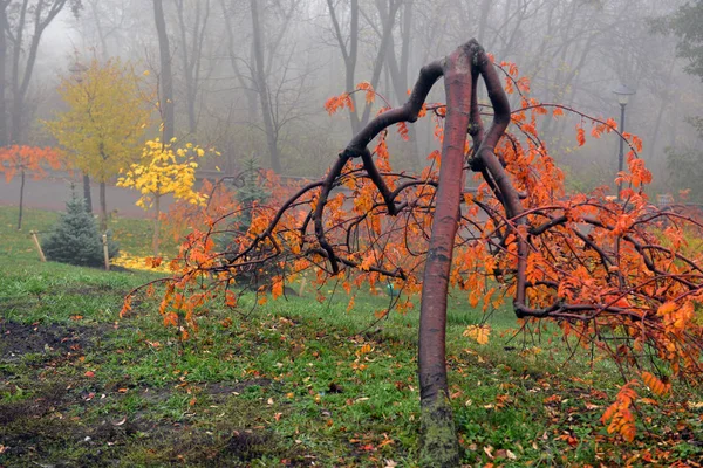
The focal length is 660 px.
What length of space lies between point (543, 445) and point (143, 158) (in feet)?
55.0

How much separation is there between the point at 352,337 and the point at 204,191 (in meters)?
16.8

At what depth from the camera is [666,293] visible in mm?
3826

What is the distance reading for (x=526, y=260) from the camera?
329 cm

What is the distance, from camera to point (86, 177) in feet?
70.9

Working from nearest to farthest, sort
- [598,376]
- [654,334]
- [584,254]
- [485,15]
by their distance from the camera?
[654,334], [584,254], [598,376], [485,15]

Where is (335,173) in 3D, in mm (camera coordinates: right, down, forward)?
(-107, -409, 4449)

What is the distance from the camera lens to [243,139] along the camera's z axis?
1249 inches

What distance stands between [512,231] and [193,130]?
2870 cm

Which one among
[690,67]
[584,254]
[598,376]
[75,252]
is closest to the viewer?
[584,254]

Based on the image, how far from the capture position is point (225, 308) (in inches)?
287

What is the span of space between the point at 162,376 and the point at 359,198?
2.11m

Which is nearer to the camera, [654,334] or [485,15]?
[654,334]

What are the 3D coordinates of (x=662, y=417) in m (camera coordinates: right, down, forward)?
(2.09, 1.23, 4.41)

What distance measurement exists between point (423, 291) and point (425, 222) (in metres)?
2.16

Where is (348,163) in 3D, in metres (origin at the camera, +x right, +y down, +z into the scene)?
(-0.02, -0.58, 5.35)

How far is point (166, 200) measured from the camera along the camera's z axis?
26625mm

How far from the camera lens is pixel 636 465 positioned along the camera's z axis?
3594 millimetres

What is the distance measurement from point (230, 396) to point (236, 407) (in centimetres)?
26

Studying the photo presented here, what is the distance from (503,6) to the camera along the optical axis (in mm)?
41094

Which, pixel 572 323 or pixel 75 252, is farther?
pixel 75 252

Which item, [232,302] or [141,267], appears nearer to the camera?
[232,302]

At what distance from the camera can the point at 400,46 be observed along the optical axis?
4291 cm
